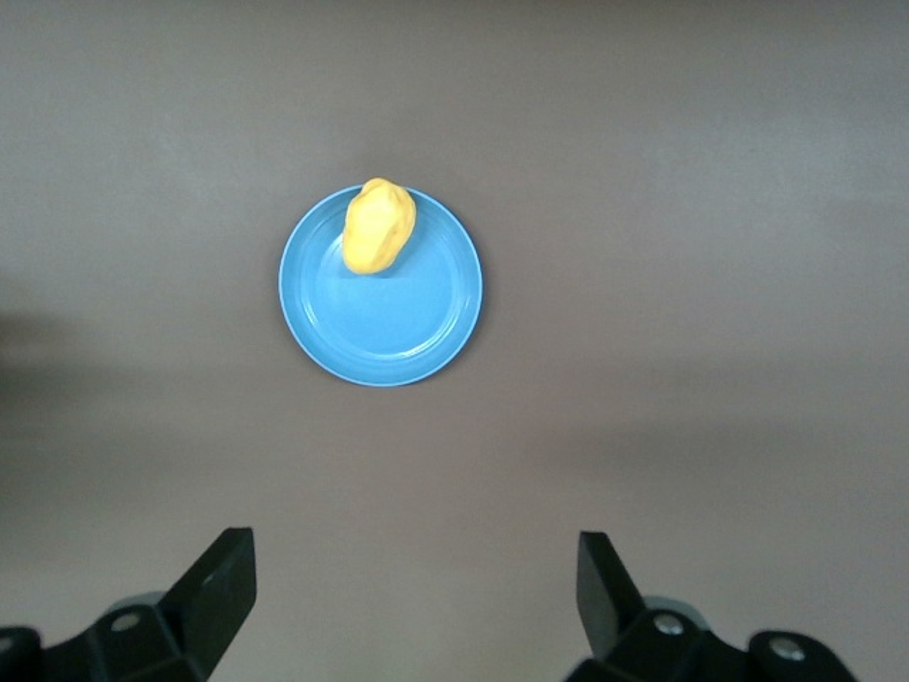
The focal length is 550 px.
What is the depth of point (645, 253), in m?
0.559
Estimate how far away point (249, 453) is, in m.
0.593
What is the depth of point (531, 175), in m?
0.548
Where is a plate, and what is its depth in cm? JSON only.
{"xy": [387, 327], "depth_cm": 56.2}
